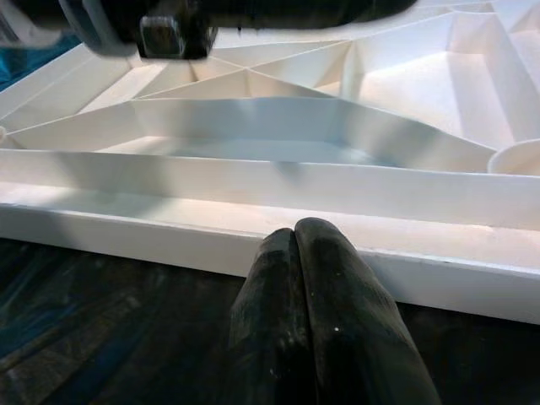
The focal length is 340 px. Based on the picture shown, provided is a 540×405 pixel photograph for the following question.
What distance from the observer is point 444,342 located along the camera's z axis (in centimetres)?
11.2

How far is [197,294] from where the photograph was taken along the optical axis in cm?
15.2

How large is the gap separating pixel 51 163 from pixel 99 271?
0.073 meters

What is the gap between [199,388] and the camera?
0.120 m

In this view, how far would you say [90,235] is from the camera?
0.155m

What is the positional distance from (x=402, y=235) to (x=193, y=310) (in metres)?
0.090

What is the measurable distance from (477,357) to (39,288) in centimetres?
18.5

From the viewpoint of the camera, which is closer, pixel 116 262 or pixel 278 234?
pixel 278 234

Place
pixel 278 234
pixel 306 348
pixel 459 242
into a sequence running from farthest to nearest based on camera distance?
1. pixel 459 242
2. pixel 278 234
3. pixel 306 348

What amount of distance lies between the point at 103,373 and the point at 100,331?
0.059 ft

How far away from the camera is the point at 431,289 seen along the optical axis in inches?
4.17

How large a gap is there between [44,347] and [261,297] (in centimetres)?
12.8

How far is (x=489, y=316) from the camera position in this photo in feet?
0.358

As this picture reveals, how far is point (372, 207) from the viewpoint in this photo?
5.54 inches

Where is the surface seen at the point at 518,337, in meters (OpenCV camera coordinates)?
(0.081, 0.046, 0.111)

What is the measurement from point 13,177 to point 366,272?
22.3 centimetres

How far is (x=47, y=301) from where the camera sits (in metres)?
0.156

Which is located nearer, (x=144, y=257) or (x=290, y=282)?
(x=290, y=282)

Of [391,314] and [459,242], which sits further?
[459,242]

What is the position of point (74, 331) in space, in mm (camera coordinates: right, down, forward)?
(-83, 56, 144)

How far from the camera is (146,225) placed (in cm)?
13.4

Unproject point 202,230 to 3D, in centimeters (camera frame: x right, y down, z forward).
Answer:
(-2.5, 1.2, 12.7)

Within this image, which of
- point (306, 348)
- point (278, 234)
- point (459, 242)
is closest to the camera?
point (306, 348)
